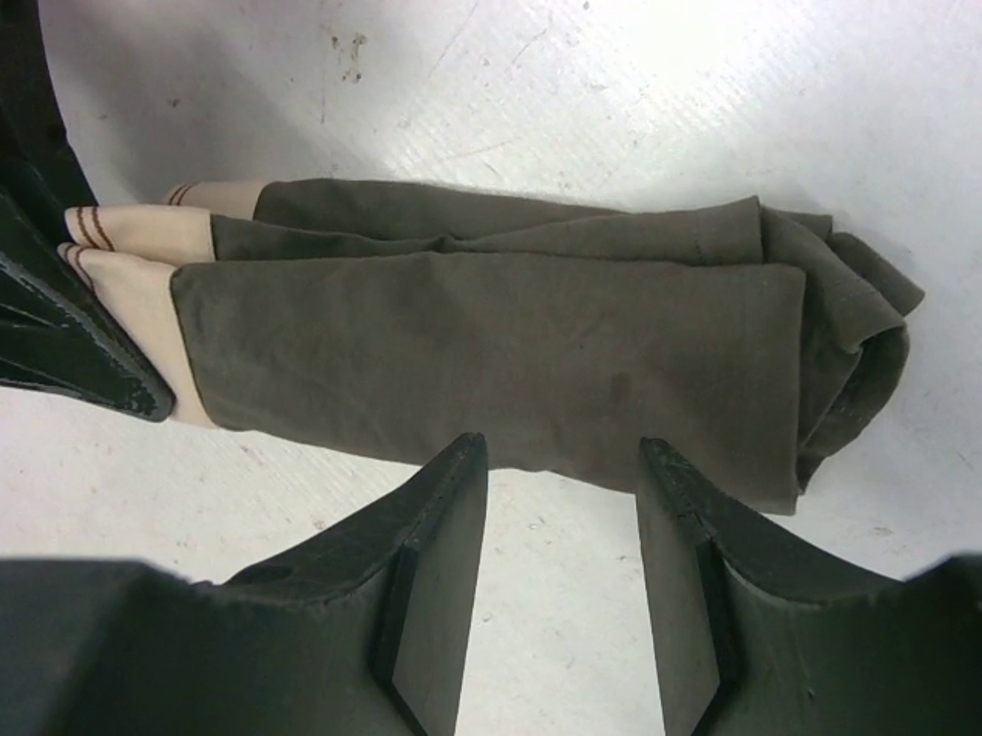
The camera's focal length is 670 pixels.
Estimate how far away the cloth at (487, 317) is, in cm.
18.9
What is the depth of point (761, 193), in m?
0.200
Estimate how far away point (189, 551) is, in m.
0.312
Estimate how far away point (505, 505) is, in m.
0.259
